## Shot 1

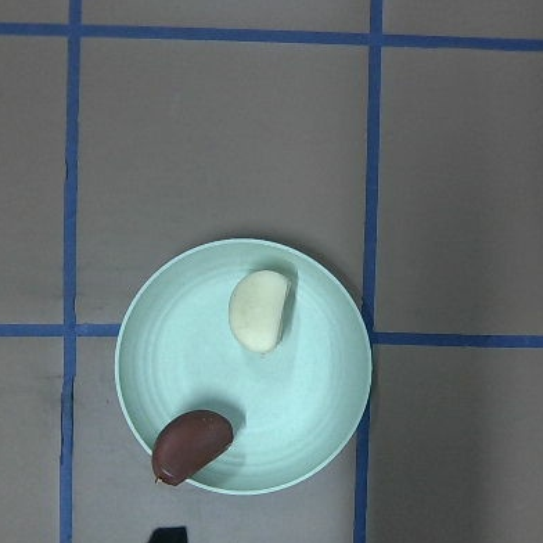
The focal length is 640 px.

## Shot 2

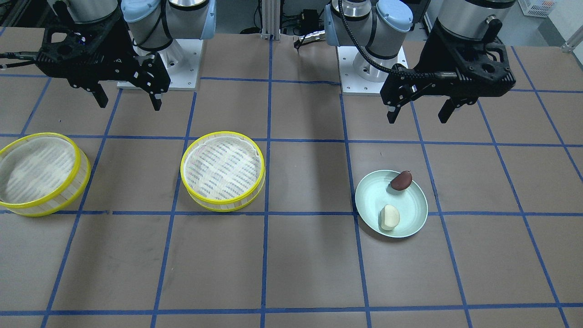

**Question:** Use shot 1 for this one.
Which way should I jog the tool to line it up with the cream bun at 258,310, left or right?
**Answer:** To center on the cream bun at 258,310, the arm must translate left.

